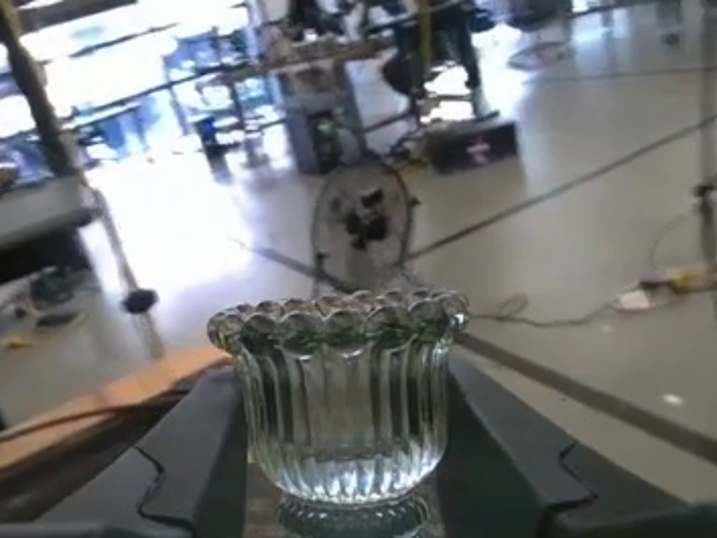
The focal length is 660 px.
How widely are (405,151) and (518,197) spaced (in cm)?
128.9

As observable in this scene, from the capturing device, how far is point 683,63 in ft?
15.518

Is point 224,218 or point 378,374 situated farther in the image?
point 224,218

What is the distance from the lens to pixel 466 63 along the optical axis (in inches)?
172.22

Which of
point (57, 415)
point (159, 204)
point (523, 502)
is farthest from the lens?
point (159, 204)

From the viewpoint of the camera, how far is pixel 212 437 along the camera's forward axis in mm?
75

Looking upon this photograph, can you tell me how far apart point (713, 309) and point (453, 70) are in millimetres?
2815

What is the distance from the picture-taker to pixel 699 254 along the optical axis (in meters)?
2.380

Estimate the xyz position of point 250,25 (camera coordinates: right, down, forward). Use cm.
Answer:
(-85.1, -190.1, 508.7)

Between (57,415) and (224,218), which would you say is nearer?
(57,415)

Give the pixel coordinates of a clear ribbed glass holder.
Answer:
[342,398]

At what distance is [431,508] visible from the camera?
0.096m

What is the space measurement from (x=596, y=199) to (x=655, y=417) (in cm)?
158.4

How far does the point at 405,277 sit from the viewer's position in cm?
276.8

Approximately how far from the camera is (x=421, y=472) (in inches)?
3.76

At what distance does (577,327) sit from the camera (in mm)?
2136

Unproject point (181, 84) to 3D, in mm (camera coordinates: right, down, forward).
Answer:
(-1413, -1471, 5115)

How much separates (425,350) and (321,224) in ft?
8.040
